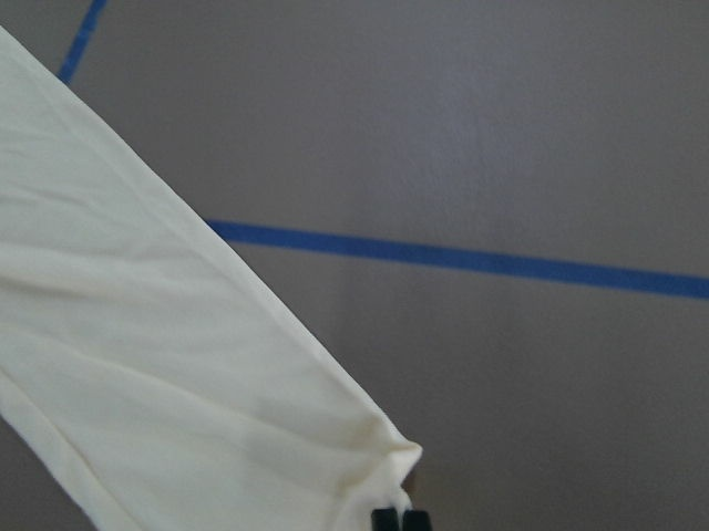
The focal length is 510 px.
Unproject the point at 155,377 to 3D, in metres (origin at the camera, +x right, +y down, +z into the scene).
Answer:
(-0.089, 0.051, 0.229)

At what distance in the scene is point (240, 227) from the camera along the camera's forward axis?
0.255 m

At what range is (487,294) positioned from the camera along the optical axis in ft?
0.759

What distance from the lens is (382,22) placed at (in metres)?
0.295

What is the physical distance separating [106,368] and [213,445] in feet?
0.205

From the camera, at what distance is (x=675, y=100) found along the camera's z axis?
25.9 centimetres

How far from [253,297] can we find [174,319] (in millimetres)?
38

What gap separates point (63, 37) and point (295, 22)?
0.145 metres

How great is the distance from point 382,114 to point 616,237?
0.427ft

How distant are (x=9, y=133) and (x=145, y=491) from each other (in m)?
0.216

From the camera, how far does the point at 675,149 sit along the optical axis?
24.9cm

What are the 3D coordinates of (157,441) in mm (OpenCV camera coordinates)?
(-84, 76, 218)

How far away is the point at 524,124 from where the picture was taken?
0.859ft

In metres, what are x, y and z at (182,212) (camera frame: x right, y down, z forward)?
(-0.088, -0.026, 0.259)

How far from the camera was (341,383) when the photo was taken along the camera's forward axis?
0.723 feet

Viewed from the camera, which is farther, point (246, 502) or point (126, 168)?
point (126, 168)

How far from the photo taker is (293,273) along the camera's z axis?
0.244 metres

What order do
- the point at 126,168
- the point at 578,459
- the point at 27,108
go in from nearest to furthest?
the point at 578,459 < the point at 126,168 < the point at 27,108

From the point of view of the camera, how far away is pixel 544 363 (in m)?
0.219

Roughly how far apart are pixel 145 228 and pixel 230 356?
0.271ft

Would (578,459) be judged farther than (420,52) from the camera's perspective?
No

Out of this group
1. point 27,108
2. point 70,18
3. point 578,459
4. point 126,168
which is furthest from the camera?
point 70,18

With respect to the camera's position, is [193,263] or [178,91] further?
[178,91]
